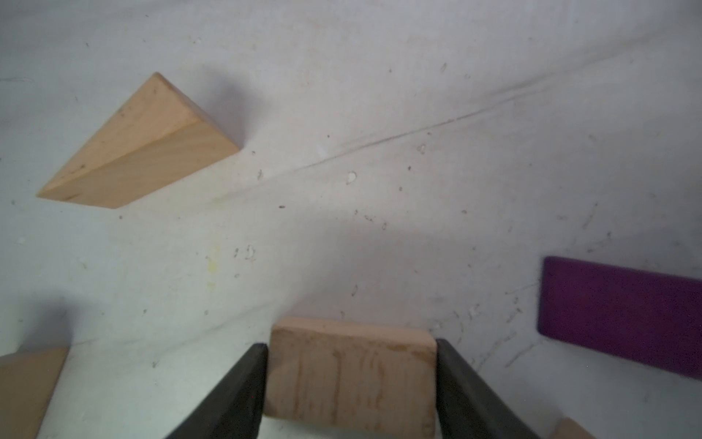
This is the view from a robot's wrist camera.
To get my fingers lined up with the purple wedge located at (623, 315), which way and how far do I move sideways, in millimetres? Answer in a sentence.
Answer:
The off-center distance of the purple wedge located at (623, 315) from the gripper centerline is 95 mm right.
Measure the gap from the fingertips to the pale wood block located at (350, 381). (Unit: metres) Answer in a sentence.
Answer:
The distance from the fingertips to the pale wood block located at (350, 381) is 0.014 m.
